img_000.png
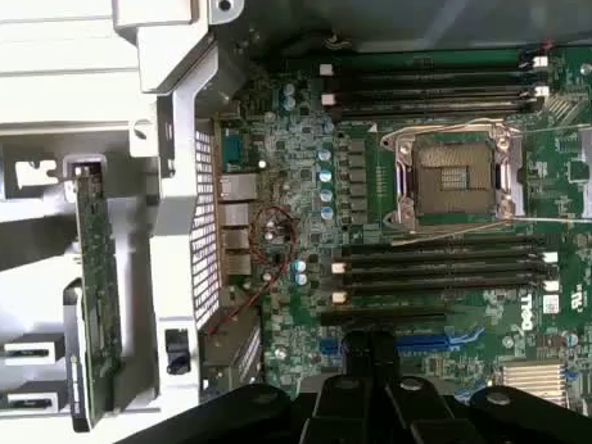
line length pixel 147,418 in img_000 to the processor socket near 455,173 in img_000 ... 0.295 m
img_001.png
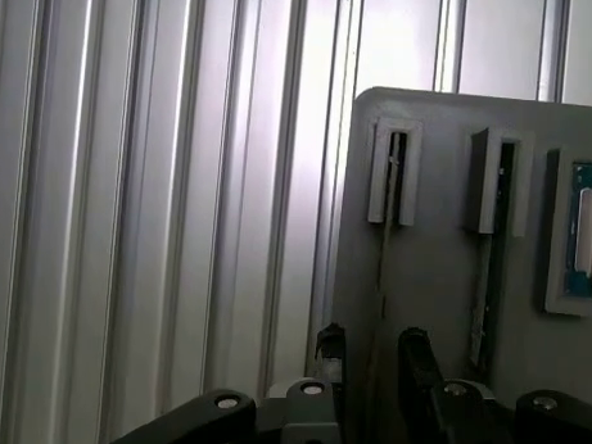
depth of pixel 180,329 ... 0.202 m
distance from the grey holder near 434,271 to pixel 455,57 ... 0.083 m
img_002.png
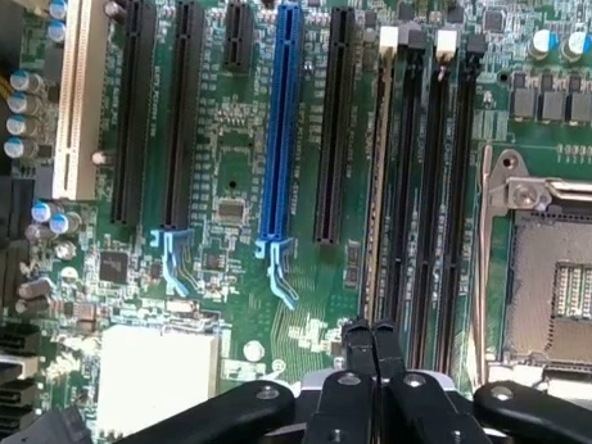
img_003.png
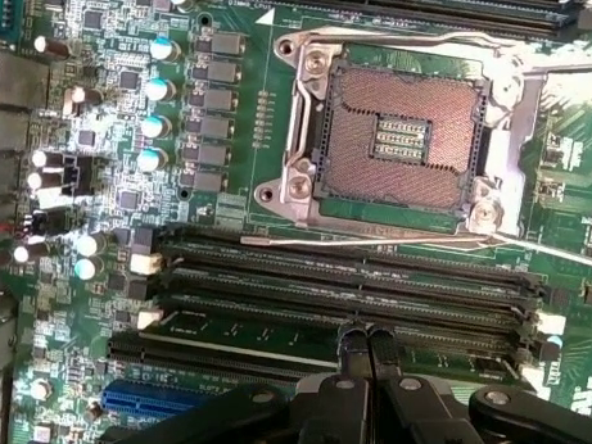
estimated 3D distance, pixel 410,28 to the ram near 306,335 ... 0.121 m
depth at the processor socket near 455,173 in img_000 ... 0.351 m
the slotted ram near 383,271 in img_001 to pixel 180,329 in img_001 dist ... 0.082 m
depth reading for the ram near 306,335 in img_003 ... 0.193 m
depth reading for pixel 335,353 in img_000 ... 0.360 m
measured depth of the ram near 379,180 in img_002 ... 0.191 m
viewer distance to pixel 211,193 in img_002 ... 0.206 m
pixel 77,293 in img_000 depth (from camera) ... 0.315 m
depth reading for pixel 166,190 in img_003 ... 0.199 m
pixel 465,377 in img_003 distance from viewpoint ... 0.175 m
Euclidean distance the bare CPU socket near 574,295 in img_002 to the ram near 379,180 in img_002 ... 0.085 m
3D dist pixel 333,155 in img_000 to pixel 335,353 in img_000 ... 0.140 m
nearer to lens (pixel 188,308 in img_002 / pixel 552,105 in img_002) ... pixel 552,105 in img_002
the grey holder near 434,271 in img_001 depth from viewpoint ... 0.184 m
